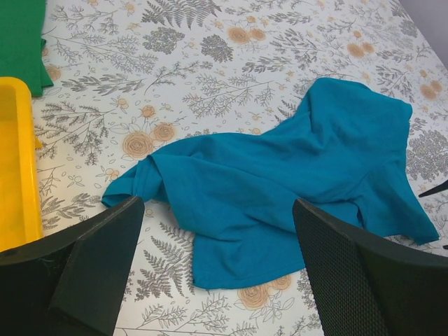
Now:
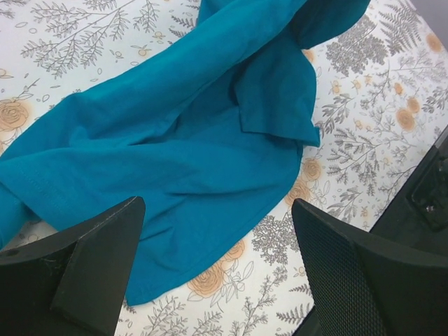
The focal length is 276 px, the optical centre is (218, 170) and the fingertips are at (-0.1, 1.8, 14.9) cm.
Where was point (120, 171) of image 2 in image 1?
[222, 184]
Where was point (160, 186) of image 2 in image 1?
[242, 207]
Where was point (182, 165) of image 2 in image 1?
[264, 195]
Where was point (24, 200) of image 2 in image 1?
[163, 179]
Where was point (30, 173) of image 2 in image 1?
[172, 166]
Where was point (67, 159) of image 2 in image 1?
[193, 165]
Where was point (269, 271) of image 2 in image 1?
[305, 313]
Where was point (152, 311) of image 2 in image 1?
[205, 300]
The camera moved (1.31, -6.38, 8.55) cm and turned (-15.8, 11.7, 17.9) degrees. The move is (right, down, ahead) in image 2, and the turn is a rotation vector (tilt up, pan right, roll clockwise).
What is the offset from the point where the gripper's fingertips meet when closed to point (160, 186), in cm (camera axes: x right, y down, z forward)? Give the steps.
Same point in image 1: (242, 207)
Lens distortion: small
Without the rotation = (242, 207) rotated by (15.8, -11.7, -17.9) degrees = (184, 131)
Disparity in y = 131 - 186 = -55 px
Pixels from centre = 131 - 170 = -39 px
Depth = (focal length * move down - pixels from centre * move ahead) / disparity = (276 * (-6.38) - (-39) * 8.55) / (-55) = (-1760.88 - (-333.45)) / (-55) = -1427.43 / (-55) = 26.0 cm
Right of the camera = (x - centre x) * depth / focal length = (160 - 218) * 26.0 / 276 = -5.5 cm
Down from the camera = (y - centre y) * depth / focal length = (186 - 170) * 26.0 / 276 = 1.5 cm
From the fingertips = (right, down, depth) - fingertips = (-5.5, 1.5, 26.0) - (-0.1, 1.8, 14.9) = (-5.4, -0.3, 11.1) cm
Would the fingertips close on that exact spot? no
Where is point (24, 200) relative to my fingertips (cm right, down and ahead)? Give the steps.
Same point in image 1: (163, 179)
Lens distortion: small
Without the rotation = (163, 179) rotated by (15.8, -11.7, -17.9) degrees = (93, 128)
Disparity in y = 128 - 200 = -72 px
Pixels from centre = 128 - 170 = -42 px
Depth = (focal length * move down - pixels from centre * move ahead) / disparity = (276 * (-6.38) - (-42) * 8.55) / (-72) = (-1760.88 - (-359.1)) / (-72) = -1401.78 / (-72) = 19.5 cm
Right of the camera ~ -14.0 cm
Down from the camera ~ 2.1 cm
From the fingertips = (right, down, depth) - fingertips = (-14.0, 2.1, 19.5) - (-0.1, 1.8, 14.9) = (-13.9, 0.3, 4.6) cm
Would the fingertips close on that exact spot? no
